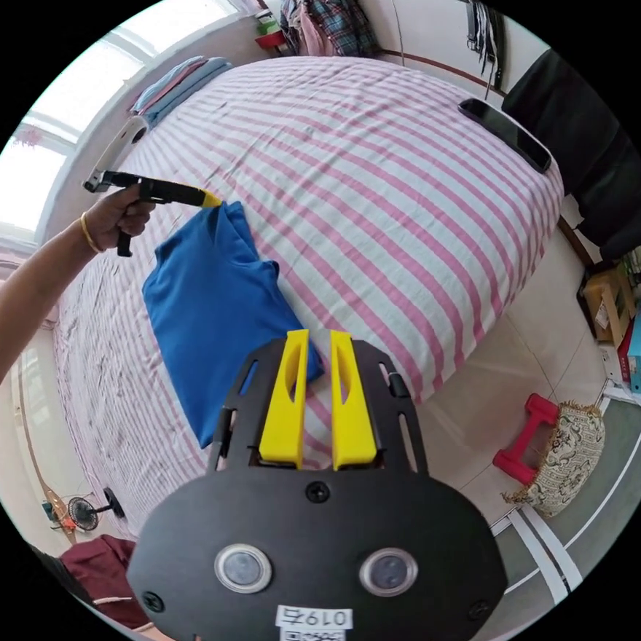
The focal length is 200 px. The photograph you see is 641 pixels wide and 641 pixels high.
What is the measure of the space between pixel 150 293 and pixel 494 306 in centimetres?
72.2

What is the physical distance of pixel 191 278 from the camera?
1.182ft

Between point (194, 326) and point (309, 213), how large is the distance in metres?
0.295

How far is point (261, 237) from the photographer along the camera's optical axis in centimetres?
35.9

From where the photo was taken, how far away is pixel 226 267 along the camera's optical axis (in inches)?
13.18

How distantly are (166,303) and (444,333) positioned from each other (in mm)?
537

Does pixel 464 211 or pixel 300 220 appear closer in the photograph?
pixel 464 211

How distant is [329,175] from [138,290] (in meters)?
0.613

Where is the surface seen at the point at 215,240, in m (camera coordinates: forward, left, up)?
(0.349, 0.201, 0.158)

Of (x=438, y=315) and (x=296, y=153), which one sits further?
(x=296, y=153)

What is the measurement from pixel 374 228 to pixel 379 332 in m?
0.158

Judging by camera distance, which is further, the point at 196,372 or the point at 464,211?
the point at 196,372

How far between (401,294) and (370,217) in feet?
0.434

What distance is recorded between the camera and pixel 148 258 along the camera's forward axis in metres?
0.476

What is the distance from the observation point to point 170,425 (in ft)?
1.260

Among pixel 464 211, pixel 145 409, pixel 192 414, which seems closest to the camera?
pixel 464 211

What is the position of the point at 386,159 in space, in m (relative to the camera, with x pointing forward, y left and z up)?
(0.295, -0.118, 0.290)

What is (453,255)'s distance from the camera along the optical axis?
0.252 metres

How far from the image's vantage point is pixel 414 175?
277 millimetres

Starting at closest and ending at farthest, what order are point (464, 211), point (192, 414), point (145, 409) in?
point (464, 211)
point (192, 414)
point (145, 409)

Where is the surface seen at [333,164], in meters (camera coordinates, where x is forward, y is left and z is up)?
(0.325, -0.026, 0.293)

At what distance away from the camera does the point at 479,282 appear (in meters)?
0.247

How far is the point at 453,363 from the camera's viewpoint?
0.955 ft
